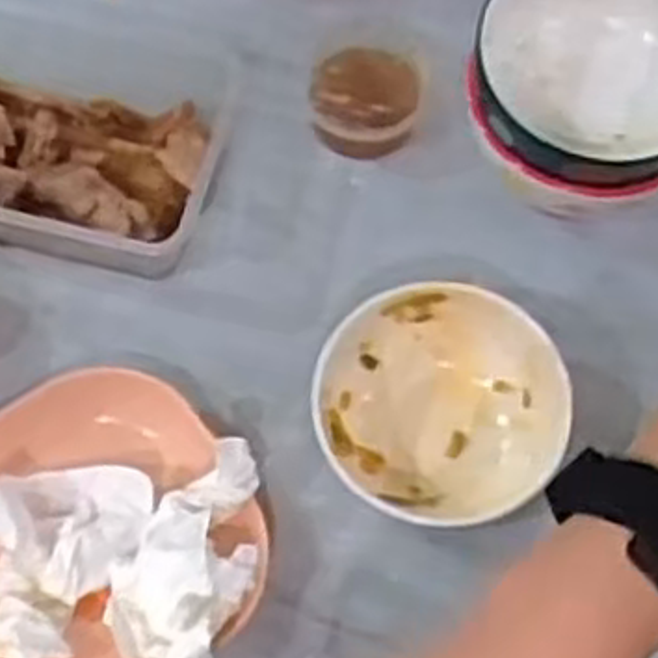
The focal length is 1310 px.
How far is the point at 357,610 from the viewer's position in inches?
22.86

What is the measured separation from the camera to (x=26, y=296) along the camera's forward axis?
640 mm

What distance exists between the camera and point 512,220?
0.66m

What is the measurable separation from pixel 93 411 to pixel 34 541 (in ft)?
0.23

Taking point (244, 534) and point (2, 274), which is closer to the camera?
point (244, 534)

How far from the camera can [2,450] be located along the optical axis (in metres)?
0.59

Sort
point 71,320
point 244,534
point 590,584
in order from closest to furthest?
point 590,584 → point 244,534 → point 71,320

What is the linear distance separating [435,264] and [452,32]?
5.42 inches

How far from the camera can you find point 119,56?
26.19 inches

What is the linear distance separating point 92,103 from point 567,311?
0.866 feet

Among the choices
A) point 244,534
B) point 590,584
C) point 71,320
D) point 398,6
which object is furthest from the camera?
point 398,6

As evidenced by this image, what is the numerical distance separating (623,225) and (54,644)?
1.130 feet

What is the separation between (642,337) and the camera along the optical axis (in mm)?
633

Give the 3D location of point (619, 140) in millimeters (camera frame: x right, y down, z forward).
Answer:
(138, -90, 630)

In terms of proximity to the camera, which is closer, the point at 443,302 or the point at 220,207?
the point at 443,302

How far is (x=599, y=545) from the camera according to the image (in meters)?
0.40

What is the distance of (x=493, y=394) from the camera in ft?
1.99

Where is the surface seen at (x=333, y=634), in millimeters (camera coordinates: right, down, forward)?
(2, 133, 572)

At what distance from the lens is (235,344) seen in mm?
628

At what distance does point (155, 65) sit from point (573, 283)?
0.783 ft

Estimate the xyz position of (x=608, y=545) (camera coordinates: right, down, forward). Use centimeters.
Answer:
(8.3, 6.4, 39.2)

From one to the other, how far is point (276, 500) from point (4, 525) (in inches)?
4.78
